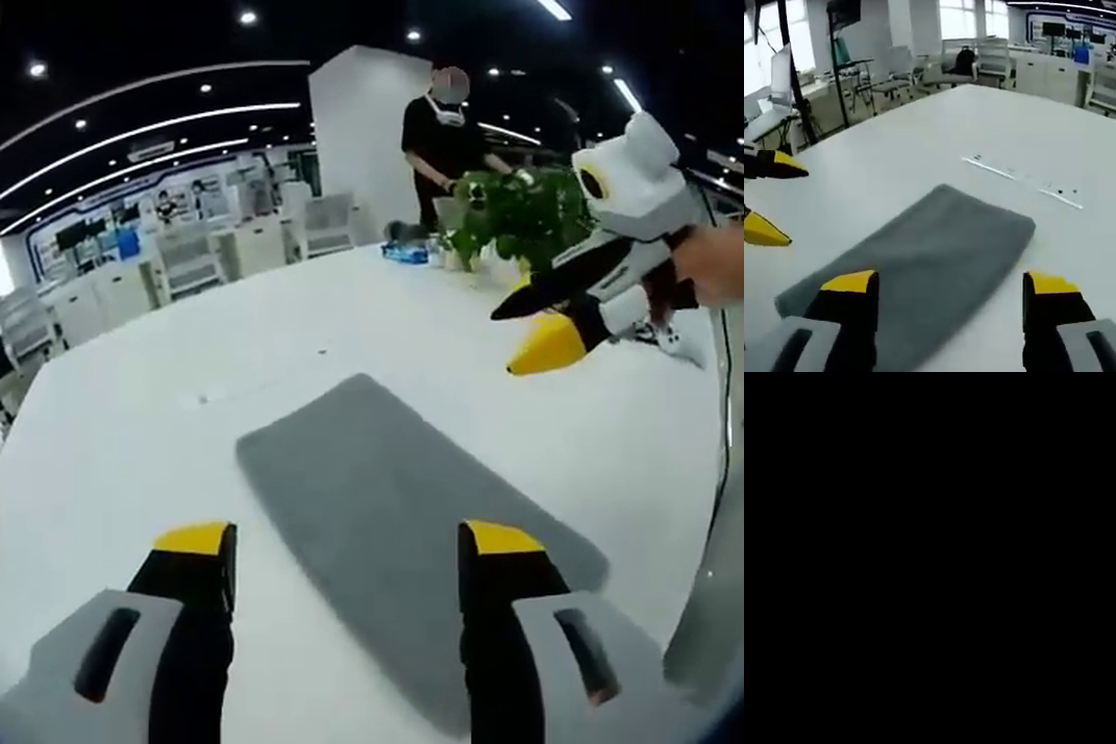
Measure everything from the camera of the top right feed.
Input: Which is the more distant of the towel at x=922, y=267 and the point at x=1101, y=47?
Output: the point at x=1101, y=47
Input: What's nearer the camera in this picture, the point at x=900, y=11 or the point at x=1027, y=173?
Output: the point at x=1027, y=173
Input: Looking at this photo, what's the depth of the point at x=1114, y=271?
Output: 21.7 centimeters
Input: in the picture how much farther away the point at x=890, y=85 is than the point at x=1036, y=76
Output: 62.9 centimeters
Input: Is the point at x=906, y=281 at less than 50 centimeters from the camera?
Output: yes
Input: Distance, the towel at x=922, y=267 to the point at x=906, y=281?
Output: 3.1 centimeters
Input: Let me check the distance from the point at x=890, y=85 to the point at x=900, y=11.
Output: 227.3 centimeters
